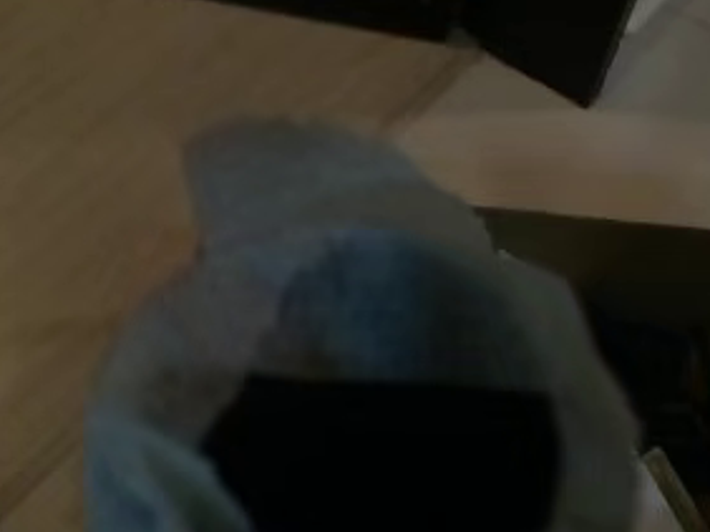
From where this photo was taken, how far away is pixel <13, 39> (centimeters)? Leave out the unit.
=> 102.6
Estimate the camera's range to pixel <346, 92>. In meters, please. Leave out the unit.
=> 1.016
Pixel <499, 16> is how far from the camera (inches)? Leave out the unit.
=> 40.1
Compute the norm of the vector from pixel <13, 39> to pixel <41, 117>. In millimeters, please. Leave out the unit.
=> 119
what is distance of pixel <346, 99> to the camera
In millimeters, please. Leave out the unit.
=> 1010
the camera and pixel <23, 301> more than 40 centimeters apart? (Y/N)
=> Y.
